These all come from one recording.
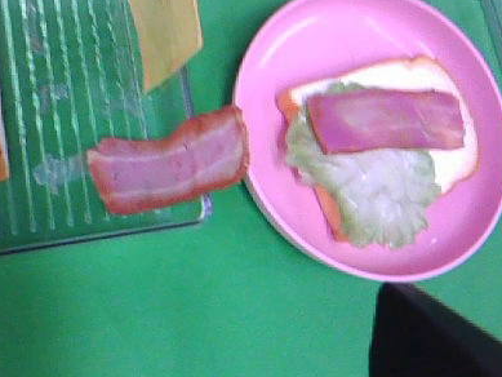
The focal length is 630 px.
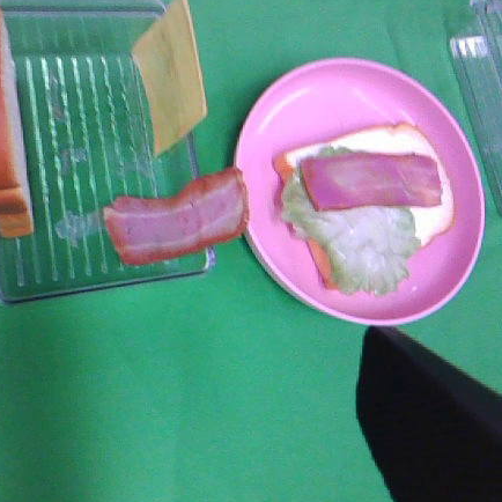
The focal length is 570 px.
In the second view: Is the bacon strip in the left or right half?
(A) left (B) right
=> A
